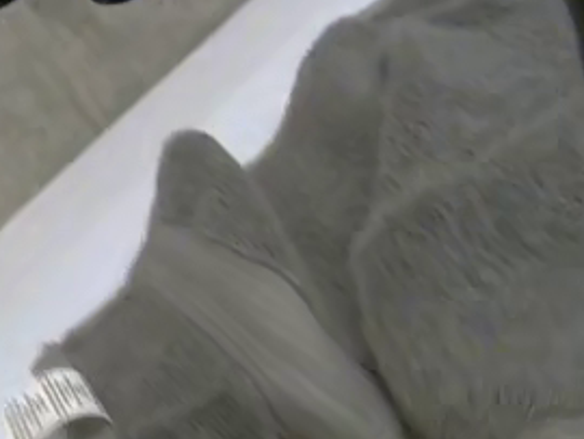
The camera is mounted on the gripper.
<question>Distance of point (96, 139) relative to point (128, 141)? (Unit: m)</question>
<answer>0.078 m</answer>
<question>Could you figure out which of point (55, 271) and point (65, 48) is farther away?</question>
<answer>point (65, 48)</answer>
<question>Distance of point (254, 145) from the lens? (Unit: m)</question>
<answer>0.481 m</answer>
